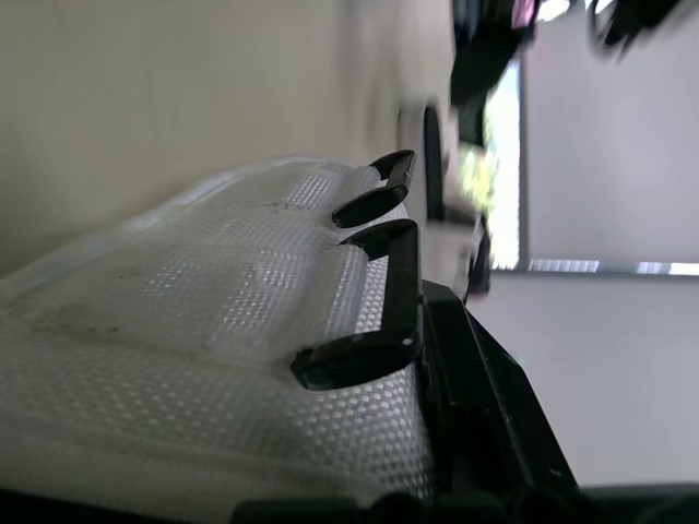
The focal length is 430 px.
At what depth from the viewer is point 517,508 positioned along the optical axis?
44 millimetres

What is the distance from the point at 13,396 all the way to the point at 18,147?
5.0 centimetres

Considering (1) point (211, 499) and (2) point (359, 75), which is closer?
(1) point (211, 499)

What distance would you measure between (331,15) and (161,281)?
215 millimetres

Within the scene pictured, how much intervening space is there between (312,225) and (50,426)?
0.060m

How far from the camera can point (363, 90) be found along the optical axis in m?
0.292

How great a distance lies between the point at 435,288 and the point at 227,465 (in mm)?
45

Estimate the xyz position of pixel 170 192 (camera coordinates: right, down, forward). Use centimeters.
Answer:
(-5.3, -2.1, 12.4)

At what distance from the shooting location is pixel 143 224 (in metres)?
0.101

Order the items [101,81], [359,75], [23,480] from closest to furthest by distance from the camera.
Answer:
[23,480] → [101,81] → [359,75]

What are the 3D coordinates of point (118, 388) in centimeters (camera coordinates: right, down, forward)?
(-3.9, 2.0, 7.0)

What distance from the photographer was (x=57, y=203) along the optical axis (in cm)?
9.2

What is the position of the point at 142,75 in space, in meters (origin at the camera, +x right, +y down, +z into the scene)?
(-0.057, -0.052, 0.114)

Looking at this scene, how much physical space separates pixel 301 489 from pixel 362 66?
0.928 ft

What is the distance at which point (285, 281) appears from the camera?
0.258 ft

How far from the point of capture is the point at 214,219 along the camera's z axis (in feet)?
0.337

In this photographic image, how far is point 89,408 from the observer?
68mm

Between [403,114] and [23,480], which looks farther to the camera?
[403,114]

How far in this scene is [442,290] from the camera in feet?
0.253

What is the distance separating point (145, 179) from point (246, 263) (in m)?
0.053

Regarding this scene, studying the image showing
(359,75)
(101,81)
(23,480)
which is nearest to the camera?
(23,480)

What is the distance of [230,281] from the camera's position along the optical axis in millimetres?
79

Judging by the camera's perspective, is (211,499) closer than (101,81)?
Yes
